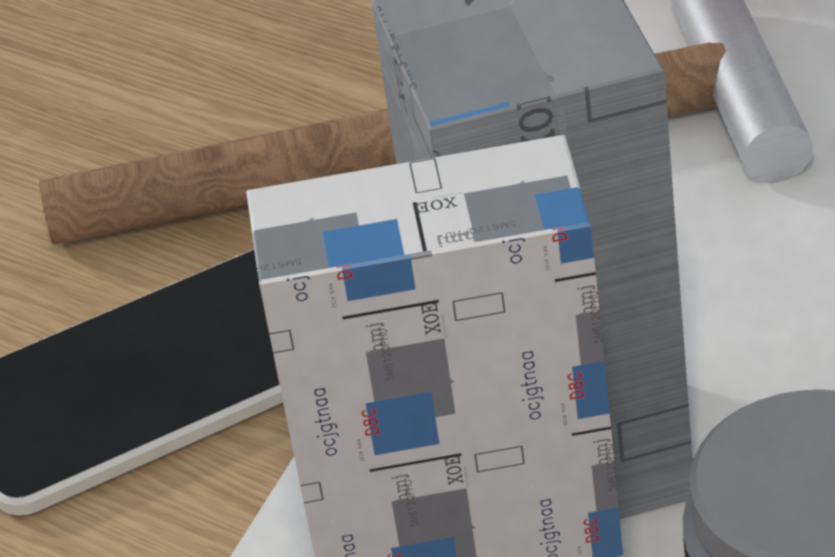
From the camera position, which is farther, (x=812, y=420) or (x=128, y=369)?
(x=128, y=369)

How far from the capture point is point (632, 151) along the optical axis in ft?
2.751

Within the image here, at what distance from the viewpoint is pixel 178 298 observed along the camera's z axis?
1.034 meters

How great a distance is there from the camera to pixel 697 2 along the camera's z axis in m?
1.108

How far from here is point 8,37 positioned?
3.900 feet

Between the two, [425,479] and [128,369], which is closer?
[425,479]

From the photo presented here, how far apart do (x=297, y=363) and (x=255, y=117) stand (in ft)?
1.207

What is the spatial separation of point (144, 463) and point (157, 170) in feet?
0.444

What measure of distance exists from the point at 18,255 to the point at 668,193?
0.322 metres

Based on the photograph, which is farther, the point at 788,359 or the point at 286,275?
the point at 788,359

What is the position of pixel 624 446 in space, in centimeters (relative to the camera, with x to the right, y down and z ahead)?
(6.7, 5.4, 91.5)

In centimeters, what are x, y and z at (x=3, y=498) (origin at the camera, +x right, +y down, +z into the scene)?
(-14.1, 7.5, 96.7)

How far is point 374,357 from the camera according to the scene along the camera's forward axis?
77.3cm

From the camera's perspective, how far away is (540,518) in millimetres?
822

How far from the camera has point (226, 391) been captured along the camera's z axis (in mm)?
993

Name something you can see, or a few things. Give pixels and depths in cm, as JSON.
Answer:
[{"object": "phone", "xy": [134, 385], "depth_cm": 100.1}]

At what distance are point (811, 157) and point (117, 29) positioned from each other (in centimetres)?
30.4

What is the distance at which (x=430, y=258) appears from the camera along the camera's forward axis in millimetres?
753
